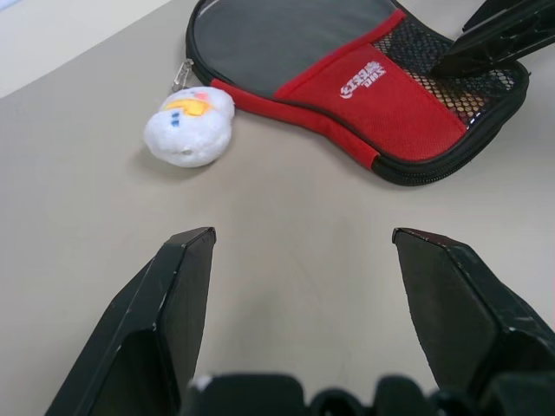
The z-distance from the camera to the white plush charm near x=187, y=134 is 20.6 centimeters.
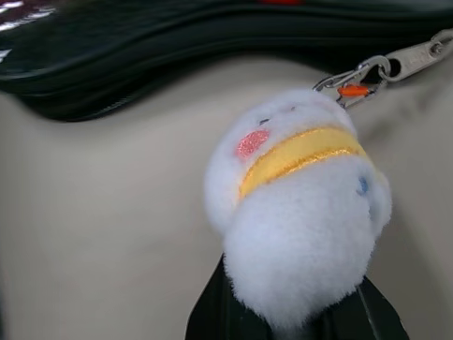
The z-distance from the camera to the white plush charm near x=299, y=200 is 6.4 centimeters.
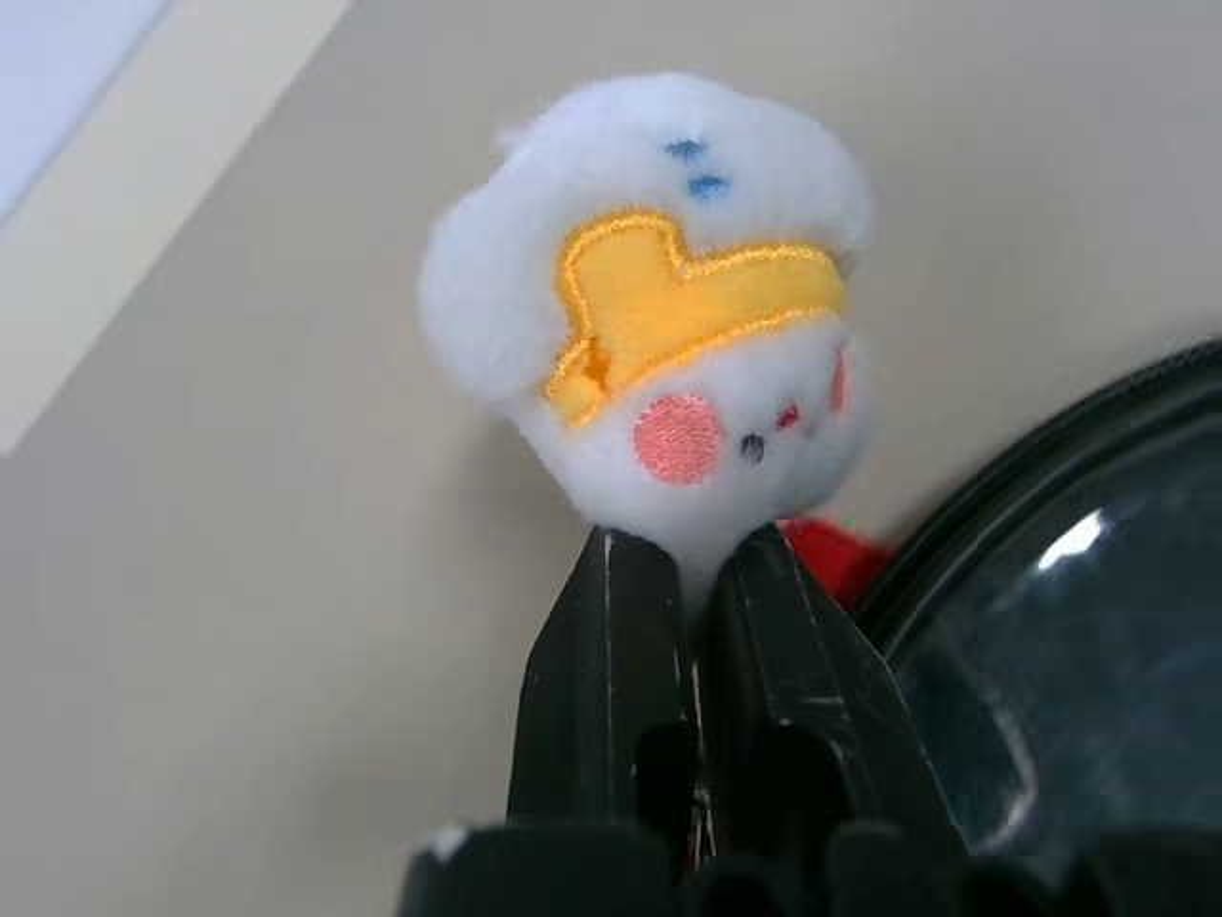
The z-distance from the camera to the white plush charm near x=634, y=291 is 8.3 centimeters.
